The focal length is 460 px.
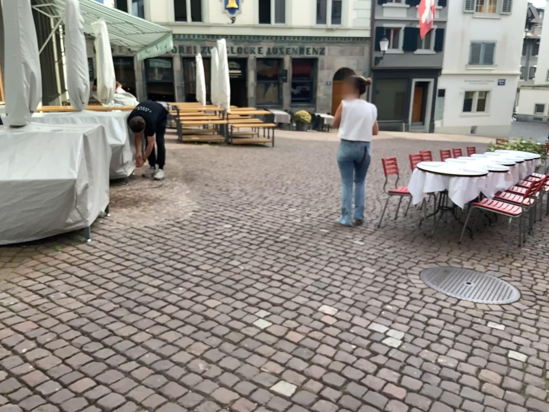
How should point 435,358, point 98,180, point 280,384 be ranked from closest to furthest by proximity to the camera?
1. point 280,384
2. point 435,358
3. point 98,180

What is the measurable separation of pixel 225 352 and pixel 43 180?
2080 mm

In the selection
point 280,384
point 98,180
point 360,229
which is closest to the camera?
point 280,384

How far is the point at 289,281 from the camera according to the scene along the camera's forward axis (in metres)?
3.41

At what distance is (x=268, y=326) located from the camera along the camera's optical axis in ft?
8.96

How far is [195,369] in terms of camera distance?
2.25 m

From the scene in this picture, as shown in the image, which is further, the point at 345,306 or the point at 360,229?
the point at 360,229

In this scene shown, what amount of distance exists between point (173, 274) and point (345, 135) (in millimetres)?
2422

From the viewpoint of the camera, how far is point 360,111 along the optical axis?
4723 mm

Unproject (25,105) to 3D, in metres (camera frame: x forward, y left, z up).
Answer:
(3.94, 2.09, 0.86)

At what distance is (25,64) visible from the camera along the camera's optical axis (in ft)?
12.6

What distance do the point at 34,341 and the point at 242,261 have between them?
1679 millimetres

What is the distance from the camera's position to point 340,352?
2510 mm

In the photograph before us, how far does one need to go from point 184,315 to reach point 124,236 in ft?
5.32

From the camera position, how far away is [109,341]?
8.04 ft

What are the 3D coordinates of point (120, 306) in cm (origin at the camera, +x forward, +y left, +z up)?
(283, 92, -62)

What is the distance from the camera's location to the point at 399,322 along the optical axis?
115 inches

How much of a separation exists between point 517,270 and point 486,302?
101cm

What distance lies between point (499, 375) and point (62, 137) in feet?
12.1

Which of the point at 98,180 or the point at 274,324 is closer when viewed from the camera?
the point at 274,324

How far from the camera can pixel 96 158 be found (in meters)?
4.25

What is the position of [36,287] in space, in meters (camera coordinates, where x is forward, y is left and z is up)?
(3.04, 1.54, -0.54)

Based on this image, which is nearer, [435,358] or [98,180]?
[435,358]
